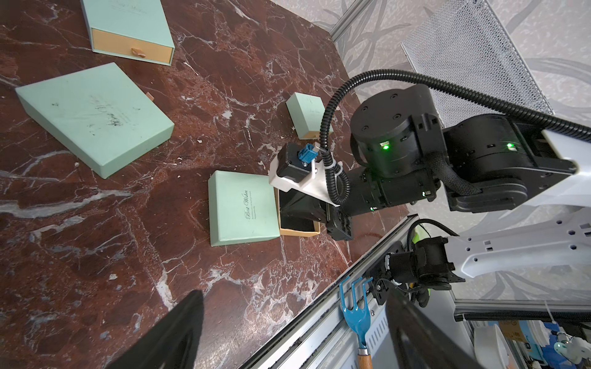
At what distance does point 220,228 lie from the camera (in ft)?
0.850

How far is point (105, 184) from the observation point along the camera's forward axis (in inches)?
9.11

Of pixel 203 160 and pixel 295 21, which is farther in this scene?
pixel 295 21

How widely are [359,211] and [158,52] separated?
0.356 meters

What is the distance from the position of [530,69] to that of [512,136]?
569 mm

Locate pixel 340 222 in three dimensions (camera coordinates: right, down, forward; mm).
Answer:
(59, 46, 263)

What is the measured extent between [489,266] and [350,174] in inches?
12.08

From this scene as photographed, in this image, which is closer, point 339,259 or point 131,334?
point 131,334

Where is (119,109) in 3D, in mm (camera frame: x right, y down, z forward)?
(-197, -79, 233)

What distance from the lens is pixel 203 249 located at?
0.272m

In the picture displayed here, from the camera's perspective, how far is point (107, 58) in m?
0.277

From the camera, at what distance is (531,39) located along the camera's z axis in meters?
0.506

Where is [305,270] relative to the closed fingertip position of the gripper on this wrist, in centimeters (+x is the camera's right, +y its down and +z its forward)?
(2.0, 9.1, 26.6)

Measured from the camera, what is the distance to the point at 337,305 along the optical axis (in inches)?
14.86

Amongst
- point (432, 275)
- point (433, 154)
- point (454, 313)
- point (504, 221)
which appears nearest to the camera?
point (433, 154)

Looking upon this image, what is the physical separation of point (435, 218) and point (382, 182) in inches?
24.21

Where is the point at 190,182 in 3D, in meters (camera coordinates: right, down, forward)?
(-0.146, -0.002, 0.290)

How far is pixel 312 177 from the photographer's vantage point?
221mm

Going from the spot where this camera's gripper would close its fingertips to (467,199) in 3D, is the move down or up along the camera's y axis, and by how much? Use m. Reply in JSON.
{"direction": "up", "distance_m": 0.037}

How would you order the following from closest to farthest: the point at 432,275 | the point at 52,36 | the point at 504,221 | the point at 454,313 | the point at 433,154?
the point at 433,154
the point at 52,36
the point at 432,275
the point at 504,221
the point at 454,313

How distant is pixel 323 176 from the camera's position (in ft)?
0.792

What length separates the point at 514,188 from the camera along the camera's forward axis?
17.4 centimetres

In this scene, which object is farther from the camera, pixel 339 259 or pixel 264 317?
pixel 339 259

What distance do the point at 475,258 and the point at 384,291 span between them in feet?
0.597

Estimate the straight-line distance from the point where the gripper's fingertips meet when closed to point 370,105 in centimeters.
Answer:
17.9

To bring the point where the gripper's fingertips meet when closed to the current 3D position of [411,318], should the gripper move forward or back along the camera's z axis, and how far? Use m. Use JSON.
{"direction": "back", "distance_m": 0.020}

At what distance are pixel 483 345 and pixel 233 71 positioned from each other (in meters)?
1.002
